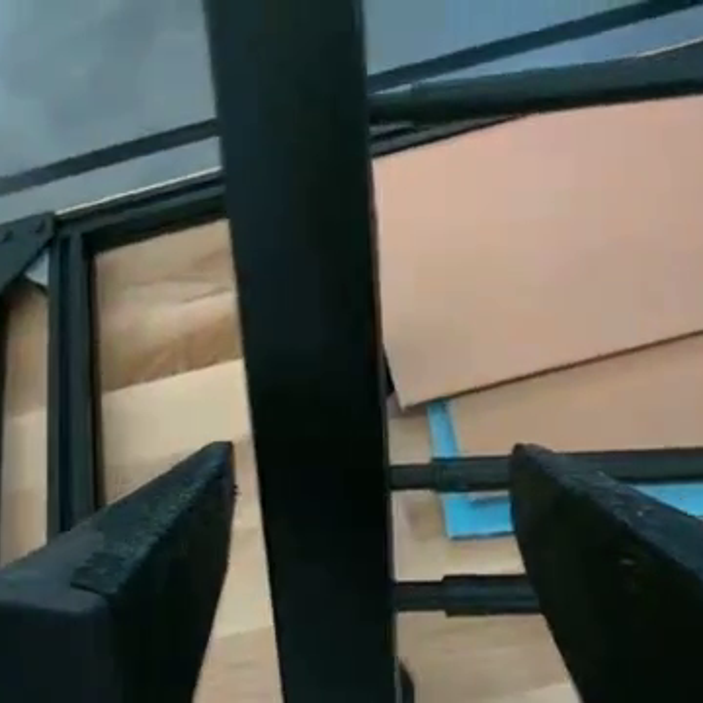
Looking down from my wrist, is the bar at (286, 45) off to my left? Yep.
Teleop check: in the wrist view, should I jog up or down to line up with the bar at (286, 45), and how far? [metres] Should be 0.065 meters up.
